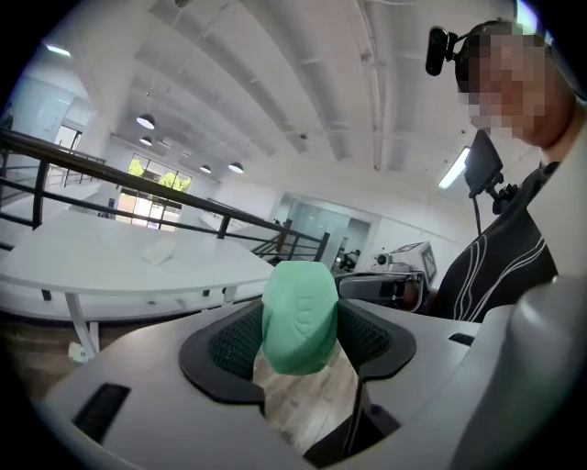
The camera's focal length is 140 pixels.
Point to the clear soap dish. Can't see any clear soap dish
